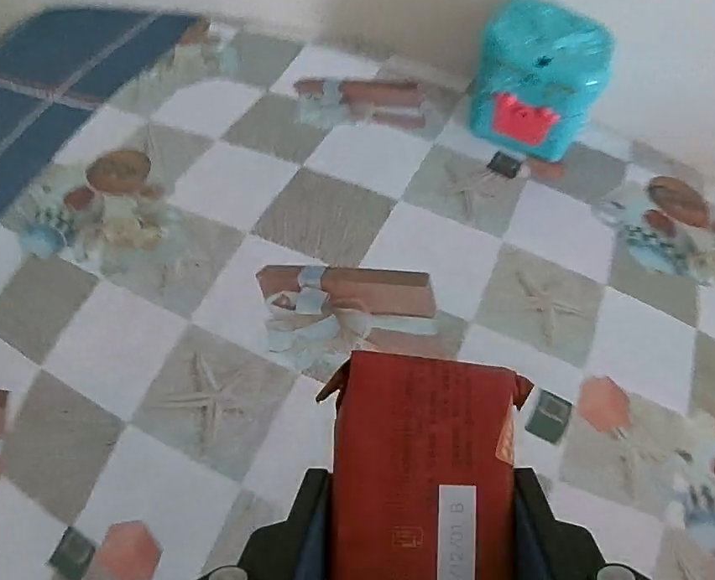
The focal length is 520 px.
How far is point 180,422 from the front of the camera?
233 millimetres

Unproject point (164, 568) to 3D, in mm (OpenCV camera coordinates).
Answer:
(-90, 121, 195)

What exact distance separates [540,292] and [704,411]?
12.1cm

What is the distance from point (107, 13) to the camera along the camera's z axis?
45.3 centimetres

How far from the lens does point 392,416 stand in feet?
0.36

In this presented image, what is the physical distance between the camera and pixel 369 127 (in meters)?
0.34

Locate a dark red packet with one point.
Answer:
[424, 494]

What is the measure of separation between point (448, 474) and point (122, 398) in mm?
193

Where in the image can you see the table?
(335, 212)

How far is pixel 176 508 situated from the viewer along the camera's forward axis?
21.1cm

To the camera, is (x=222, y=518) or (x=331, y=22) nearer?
(x=222, y=518)

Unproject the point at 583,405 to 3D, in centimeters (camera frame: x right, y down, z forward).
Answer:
(11.5, 5.8, 24.1)

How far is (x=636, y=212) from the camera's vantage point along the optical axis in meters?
0.32

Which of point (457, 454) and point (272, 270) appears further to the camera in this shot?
point (272, 270)

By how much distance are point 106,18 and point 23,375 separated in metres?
0.40

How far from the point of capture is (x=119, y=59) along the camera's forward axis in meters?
0.40

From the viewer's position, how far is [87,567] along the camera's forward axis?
0.631 ft

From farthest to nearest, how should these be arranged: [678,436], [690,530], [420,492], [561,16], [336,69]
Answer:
1. [336,69]
2. [561,16]
3. [678,436]
4. [690,530]
5. [420,492]

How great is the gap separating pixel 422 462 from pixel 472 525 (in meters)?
0.02
